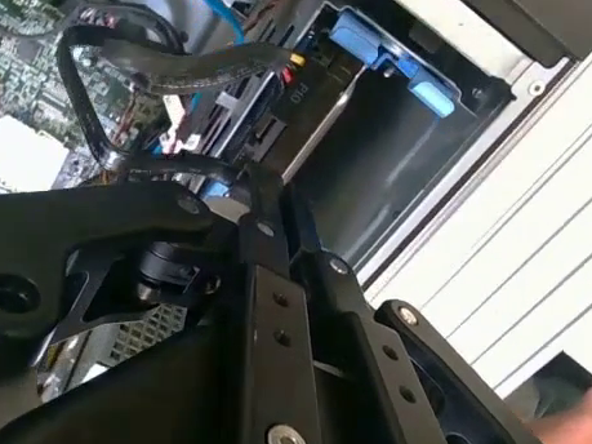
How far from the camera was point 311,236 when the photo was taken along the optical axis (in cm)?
13.7

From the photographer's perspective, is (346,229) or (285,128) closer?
(285,128)

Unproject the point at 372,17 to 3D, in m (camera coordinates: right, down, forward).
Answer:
(0.025, -0.067, 0.168)

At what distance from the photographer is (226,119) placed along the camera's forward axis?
0.701 feet

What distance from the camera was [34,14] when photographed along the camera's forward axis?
0.279 metres

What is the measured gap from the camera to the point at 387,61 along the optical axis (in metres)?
0.194

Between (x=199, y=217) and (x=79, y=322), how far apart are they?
0.033 metres

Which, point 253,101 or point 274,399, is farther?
point 253,101

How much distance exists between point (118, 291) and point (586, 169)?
1.163 feet

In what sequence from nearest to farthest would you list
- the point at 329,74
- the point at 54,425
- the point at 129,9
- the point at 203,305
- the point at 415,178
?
the point at 54,425 → the point at 203,305 → the point at 329,74 → the point at 415,178 → the point at 129,9

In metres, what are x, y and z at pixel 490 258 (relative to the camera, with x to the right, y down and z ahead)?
(0.145, 0.028, 0.396)

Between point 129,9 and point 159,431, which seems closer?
point 159,431

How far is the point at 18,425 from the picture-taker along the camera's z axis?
0.058 m

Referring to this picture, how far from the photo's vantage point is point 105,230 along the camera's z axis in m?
0.090

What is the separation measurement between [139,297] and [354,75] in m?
0.113

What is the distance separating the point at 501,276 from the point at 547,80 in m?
0.263

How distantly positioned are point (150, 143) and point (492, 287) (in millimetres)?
281

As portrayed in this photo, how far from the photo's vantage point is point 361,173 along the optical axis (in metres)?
0.244

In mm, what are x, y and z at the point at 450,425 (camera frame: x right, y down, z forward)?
(31, 41, 105)

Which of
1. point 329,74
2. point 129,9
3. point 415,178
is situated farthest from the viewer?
point 129,9

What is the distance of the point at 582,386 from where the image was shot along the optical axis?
63.8 centimetres

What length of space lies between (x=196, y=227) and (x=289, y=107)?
0.289 feet

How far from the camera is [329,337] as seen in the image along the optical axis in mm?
107
